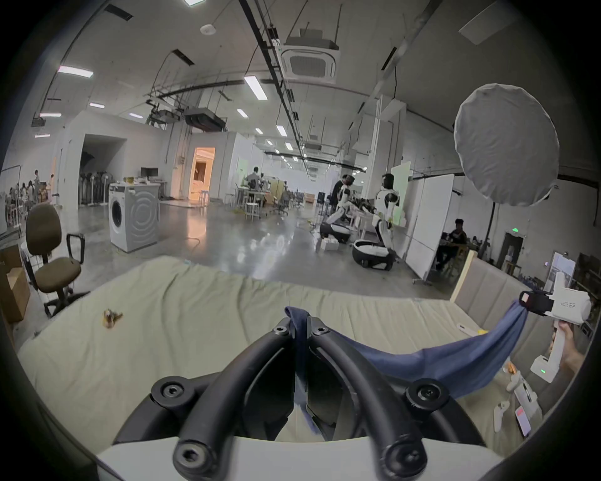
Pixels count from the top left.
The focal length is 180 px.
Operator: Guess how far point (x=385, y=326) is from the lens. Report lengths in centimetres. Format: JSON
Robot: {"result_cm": 67.2}
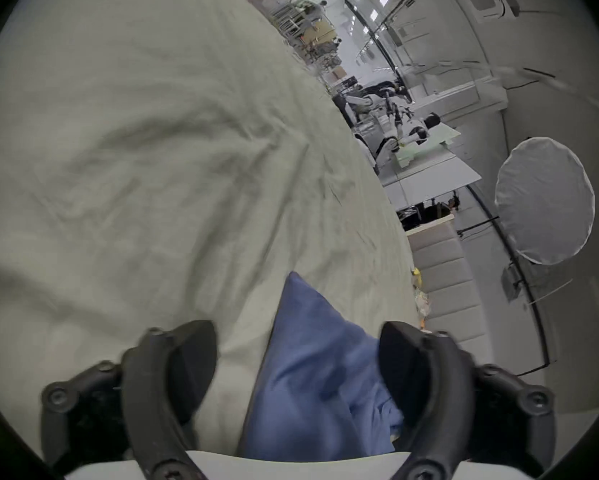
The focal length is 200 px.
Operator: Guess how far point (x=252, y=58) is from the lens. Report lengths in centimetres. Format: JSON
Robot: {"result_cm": 23.7}
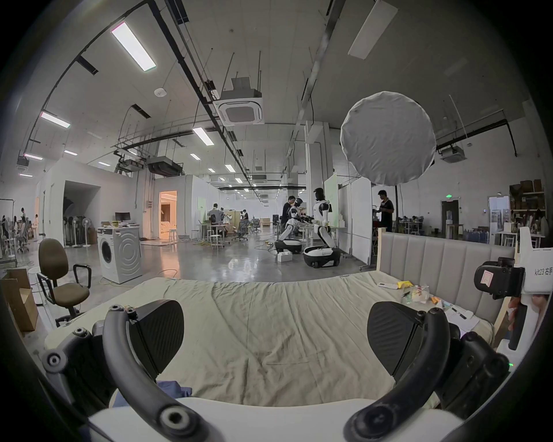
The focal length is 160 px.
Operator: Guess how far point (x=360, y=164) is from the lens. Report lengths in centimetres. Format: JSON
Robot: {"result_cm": 129.5}
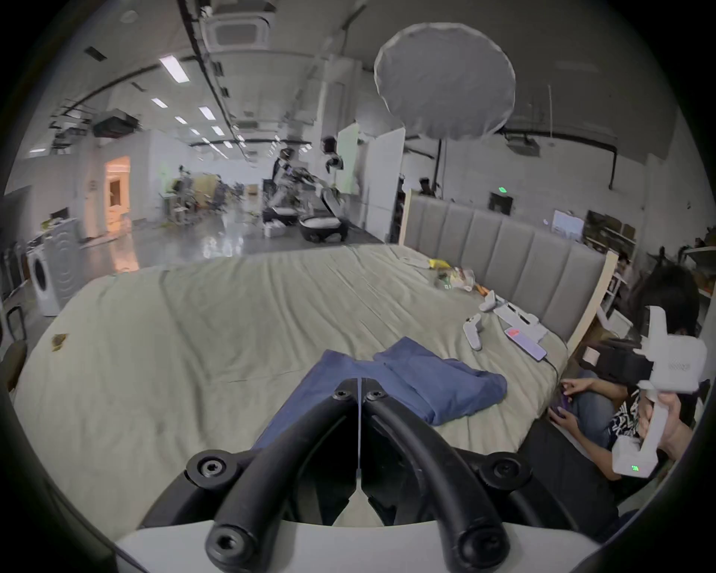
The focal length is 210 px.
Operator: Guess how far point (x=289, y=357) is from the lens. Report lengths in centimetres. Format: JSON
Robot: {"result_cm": 42.1}
